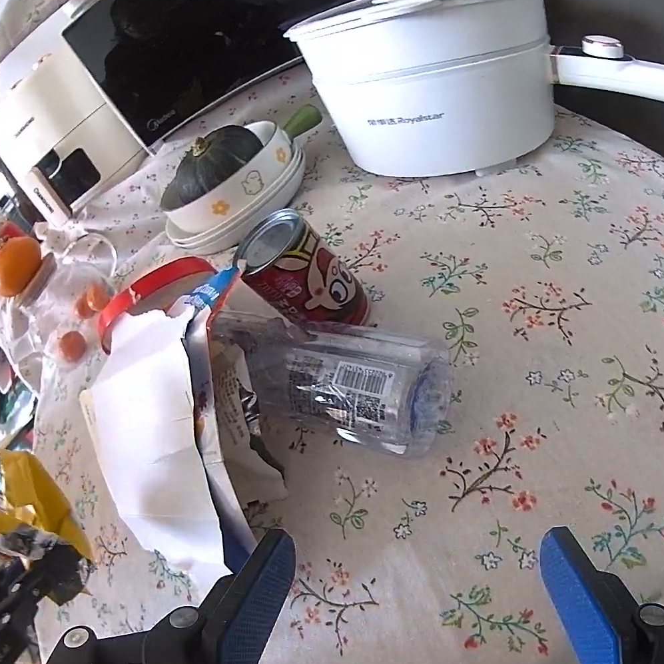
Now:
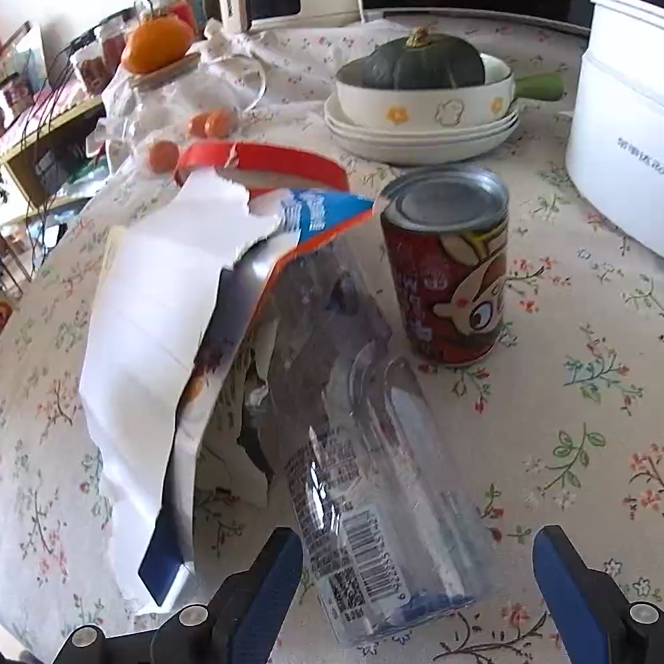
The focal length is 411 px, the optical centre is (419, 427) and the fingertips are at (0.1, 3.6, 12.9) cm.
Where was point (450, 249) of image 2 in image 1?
[285, 267]
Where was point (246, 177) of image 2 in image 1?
[151, 305]
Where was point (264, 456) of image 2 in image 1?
[271, 455]
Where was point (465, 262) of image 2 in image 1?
[300, 268]
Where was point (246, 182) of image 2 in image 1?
[154, 307]
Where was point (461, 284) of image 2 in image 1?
[308, 281]
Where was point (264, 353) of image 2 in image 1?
[243, 376]
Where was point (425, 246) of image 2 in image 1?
[271, 275]
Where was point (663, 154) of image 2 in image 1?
[399, 109]
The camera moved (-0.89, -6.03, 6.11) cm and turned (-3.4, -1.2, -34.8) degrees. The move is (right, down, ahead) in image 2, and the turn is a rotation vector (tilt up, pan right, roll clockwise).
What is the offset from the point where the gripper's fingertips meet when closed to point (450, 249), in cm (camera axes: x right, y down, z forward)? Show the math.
Match in image 1: (285, 267)
Lens distortion: too large to triangulate
Depth ≈ 13.8 cm
Right of the camera ≈ 1.1 cm
Down from the camera ≈ -6.4 cm
From the fingertips = (right, down, depth) − fingertips = (1.1, -6.4, 13.8) − (0.1, 3.6, 12.9) = (1.0, -10.0, 0.9) cm
Between the fingers? no
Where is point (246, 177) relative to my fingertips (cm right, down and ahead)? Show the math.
Match in image 1: (151, 305)
Lens distortion: too large to triangulate
Depth ≈ 16.3 cm
Right of the camera ≈ -8.6 cm
Down from the camera ≈ -12.4 cm
From the fingertips = (right, down, depth) − fingertips = (-8.6, -12.4, 16.3) − (0.1, 3.6, 12.9) = (-8.7, -16.0, 3.4) cm
Between the fingers? no
